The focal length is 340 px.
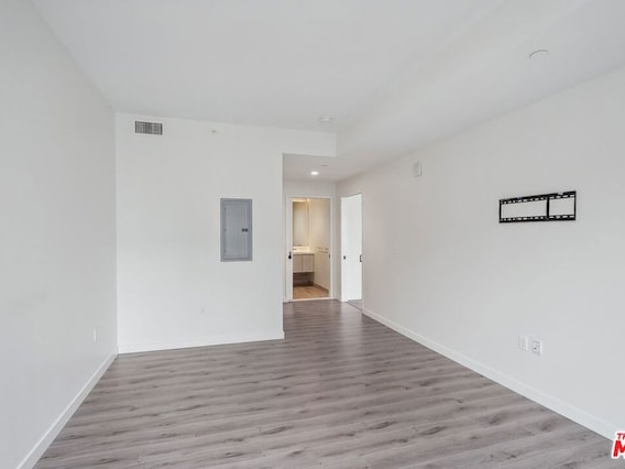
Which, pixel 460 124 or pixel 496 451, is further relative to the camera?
pixel 460 124

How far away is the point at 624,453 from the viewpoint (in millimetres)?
2098

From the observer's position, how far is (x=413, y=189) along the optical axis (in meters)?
4.41

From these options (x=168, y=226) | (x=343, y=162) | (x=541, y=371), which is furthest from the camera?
(x=343, y=162)

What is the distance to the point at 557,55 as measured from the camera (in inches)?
79.6

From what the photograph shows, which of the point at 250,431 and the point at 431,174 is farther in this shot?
the point at 431,174

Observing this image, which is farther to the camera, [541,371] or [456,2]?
[541,371]

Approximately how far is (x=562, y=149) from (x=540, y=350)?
1.59 meters

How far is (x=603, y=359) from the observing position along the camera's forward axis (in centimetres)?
231

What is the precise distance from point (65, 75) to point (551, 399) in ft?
14.6

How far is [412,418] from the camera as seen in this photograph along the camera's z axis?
251cm

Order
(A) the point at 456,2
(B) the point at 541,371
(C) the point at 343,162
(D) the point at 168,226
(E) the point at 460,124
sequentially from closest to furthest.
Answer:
(A) the point at 456,2 < (B) the point at 541,371 < (E) the point at 460,124 < (D) the point at 168,226 < (C) the point at 343,162

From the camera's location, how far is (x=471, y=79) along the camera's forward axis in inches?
92.4

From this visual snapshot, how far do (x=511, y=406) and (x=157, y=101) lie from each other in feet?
14.1

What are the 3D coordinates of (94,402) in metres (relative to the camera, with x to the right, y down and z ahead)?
(-1.79, 1.37, 2.76)

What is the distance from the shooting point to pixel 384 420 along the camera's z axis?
2.48 meters

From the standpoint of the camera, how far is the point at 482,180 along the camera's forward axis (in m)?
3.30

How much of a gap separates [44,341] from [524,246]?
11.9 feet

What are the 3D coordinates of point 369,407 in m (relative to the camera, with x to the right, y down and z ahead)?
(0.45, 1.37, 2.66)

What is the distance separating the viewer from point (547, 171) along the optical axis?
266 centimetres

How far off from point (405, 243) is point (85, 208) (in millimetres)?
3663

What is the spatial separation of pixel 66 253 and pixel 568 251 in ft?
12.3

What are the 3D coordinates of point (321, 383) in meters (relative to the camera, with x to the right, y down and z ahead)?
(0.09, 1.37, 3.11)
